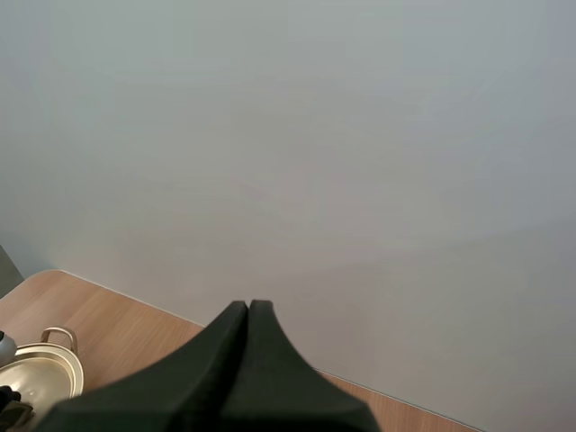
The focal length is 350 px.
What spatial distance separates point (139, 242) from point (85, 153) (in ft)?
0.511

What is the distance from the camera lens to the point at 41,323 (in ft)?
2.032

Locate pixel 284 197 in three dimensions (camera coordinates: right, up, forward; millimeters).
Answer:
(-6, 25, 393)

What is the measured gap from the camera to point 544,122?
0.886ft

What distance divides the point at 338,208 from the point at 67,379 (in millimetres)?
454

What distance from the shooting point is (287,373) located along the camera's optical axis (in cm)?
6.9

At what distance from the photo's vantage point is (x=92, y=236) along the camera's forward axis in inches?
23.15

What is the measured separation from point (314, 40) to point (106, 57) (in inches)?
8.94

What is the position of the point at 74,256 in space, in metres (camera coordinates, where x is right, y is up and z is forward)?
(-0.411, -0.069, 0.658)

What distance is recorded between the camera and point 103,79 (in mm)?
382

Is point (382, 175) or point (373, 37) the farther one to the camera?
point (382, 175)

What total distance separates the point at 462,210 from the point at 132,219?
1.437 feet

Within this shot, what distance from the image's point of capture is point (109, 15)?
33.6cm

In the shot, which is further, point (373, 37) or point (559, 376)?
point (559, 376)

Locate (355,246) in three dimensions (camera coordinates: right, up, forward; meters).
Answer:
(0.076, -0.031, 0.402)

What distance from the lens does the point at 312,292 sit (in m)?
0.477

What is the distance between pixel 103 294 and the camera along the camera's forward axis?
67.7 cm

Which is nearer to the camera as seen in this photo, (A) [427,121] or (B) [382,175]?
(A) [427,121]

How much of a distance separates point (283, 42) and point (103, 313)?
587 millimetres

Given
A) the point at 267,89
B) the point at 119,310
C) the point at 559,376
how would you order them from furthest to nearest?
1. the point at 119,310
2. the point at 559,376
3. the point at 267,89

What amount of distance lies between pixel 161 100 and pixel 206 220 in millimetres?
159

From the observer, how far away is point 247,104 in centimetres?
34.3

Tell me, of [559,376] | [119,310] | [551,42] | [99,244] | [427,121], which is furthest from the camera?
[119,310]
